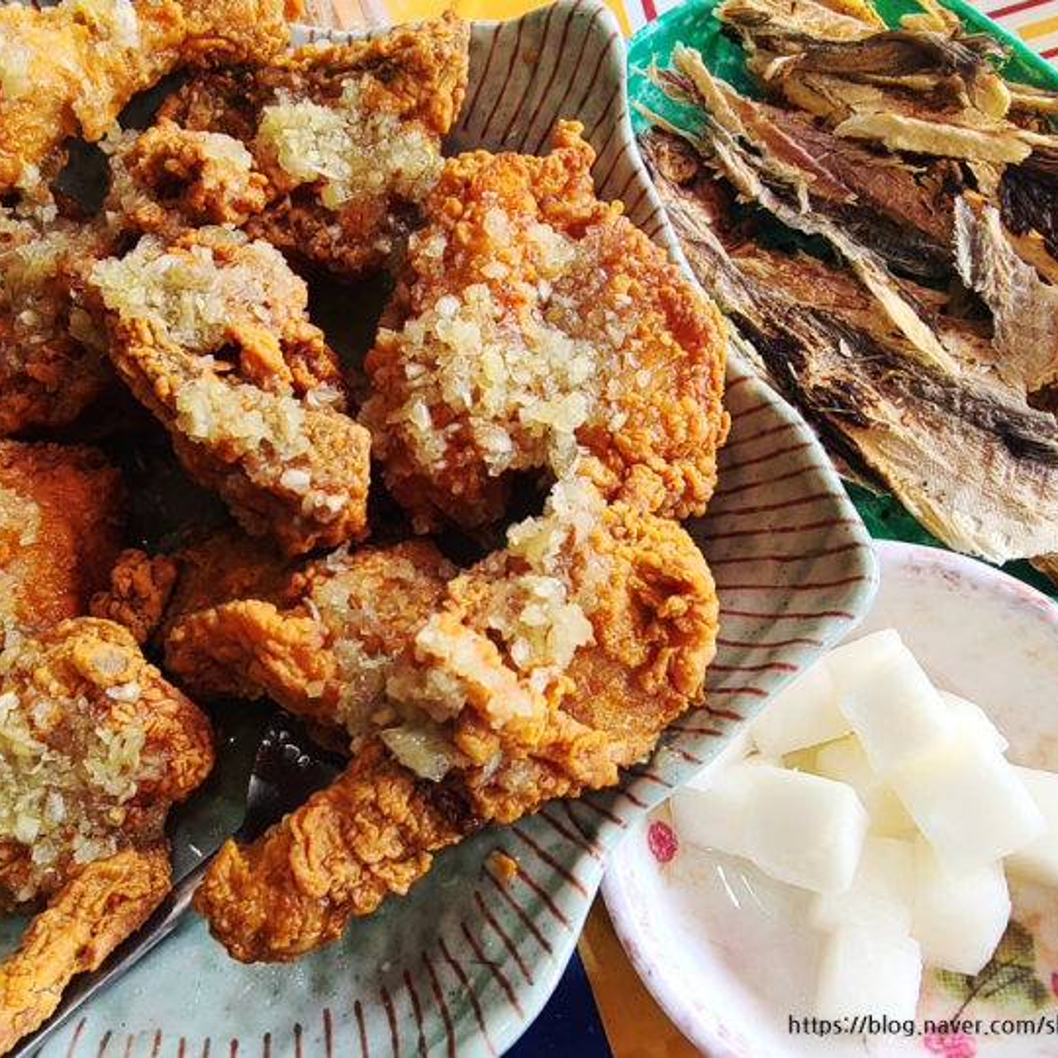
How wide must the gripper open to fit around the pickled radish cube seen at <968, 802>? The width across the pickled radish cube seen at <968, 802> works out to 0.023 m.
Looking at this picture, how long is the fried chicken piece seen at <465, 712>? Lengthwise, the fried chicken piece seen at <465, 712> comes in at around 0.092 m.
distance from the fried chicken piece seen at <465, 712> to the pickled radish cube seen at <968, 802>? The distance of the fried chicken piece seen at <465, 712> from the pickled radish cube seen at <968, 802> is about 0.129 m.
